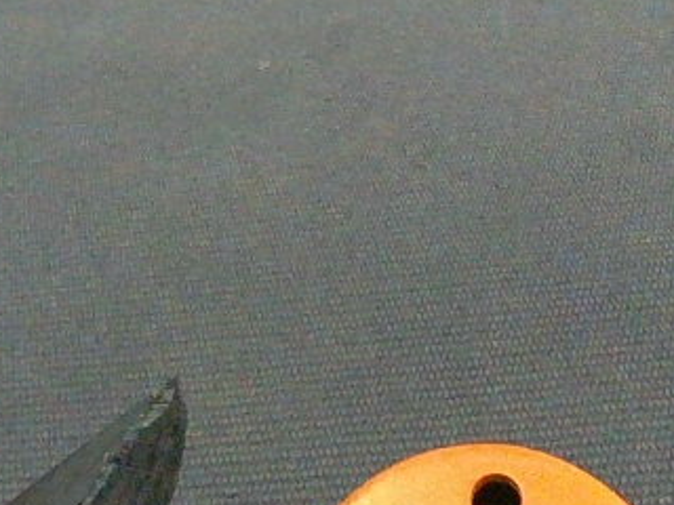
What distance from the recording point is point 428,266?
0.223 metres

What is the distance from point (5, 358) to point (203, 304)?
53mm

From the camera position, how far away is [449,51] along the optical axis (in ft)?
0.942

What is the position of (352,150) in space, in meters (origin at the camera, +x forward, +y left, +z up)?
(0.260, -0.005, 0.031)

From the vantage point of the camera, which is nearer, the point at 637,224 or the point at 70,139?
the point at 637,224

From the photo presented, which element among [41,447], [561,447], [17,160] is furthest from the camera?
[17,160]

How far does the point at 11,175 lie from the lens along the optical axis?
0.931 ft

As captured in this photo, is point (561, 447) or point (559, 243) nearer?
point (561, 447)

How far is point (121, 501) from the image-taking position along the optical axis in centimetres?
8.7

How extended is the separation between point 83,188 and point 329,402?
118 millimetres

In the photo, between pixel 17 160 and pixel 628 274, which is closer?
pixel 628 274

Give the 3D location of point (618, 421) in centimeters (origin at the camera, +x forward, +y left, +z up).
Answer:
(18.3, -6.2, -3.8)

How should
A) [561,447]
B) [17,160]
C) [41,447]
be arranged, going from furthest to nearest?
[17,160]
[41,447]
[561,447]

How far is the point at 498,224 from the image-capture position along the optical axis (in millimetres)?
228

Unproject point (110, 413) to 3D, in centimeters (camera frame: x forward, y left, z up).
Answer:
(21.3, 5.4, -3.9)

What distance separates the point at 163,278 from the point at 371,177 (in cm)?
6.6

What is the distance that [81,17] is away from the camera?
1.141 feet

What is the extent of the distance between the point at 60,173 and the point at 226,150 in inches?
2.15

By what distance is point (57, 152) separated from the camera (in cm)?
28.7

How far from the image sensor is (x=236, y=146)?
0.894 feet

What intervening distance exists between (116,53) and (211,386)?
16.3cm

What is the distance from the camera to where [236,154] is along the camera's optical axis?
269mm
